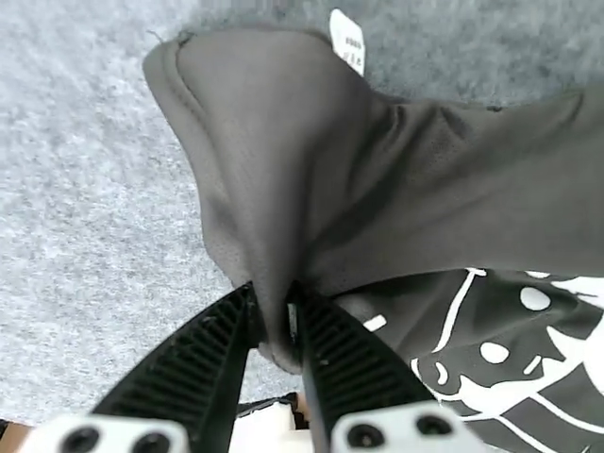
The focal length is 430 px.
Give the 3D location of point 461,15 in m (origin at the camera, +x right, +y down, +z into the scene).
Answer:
(0.050, -0.061, 0.127)

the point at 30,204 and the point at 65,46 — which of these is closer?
the point at 65,46

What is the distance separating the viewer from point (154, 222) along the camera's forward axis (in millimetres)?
172

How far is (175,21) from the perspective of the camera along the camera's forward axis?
0.126 meters

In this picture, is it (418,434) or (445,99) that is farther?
(445,99)

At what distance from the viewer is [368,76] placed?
13.4cm

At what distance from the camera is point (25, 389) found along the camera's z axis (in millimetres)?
248

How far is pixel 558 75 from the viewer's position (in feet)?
0.456

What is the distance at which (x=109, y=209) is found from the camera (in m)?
0.168

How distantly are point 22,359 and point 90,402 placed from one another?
5.1 centimetres

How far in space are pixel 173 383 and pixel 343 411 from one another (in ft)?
0.115

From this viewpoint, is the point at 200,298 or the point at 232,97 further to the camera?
the point at 200,298

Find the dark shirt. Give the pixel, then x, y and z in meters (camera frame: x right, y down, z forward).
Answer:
(406, 188), at (0.039, -0.012, 0.145)

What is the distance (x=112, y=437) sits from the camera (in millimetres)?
70

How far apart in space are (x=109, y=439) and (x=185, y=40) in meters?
0.105

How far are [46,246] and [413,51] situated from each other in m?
0.160

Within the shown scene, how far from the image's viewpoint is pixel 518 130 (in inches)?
5.29

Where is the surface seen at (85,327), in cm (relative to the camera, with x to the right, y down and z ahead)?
(-10.2, 5.2, 21.4)
